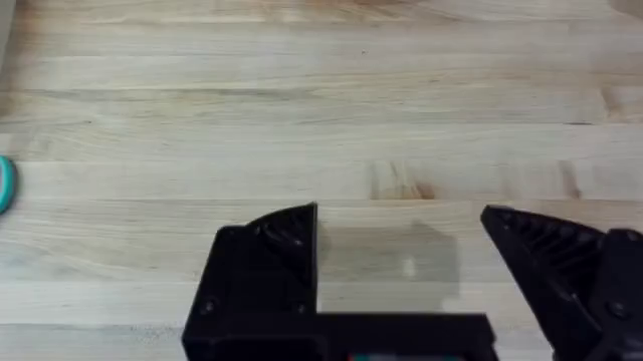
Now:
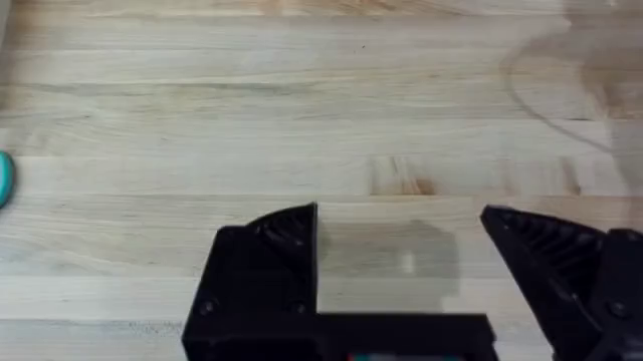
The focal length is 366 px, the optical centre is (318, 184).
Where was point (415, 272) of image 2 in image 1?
[416, 276]
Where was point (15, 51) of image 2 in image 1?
[18, 58]
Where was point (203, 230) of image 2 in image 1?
[203, 234]
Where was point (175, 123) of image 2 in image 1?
[176, 128]
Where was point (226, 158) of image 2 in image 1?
[227, 163]
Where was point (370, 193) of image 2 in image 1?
[370, 197]
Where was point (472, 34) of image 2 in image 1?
[471, 39]
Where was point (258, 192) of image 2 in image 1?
[259, 196]
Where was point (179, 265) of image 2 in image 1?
[180, 269]
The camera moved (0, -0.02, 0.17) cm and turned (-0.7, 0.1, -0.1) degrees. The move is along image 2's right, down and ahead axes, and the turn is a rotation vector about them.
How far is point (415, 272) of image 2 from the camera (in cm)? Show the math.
Same point in image 1: (416, 276)
Lens distortion: small
Corrected for the turn = (416, 276) rotated by (0.7, -0.1, 0.1) degrees = (415, 271)
Parallax in y = 271 − 272 = -1 px, too small to triangulate
Depth by eye ≈ 40.1 cm
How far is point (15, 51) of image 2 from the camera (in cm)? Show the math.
Same point in image 1: (18, 58)
Lens distortion: small
Corrected for the turn = (18, 58) rotated by (0.7, -0.1, 0.1) degrees = (16, 52)
Parallax in x = 16 − 15 = 1 px, too small to triangulate
Depth by eye ≈ 45.8 cm
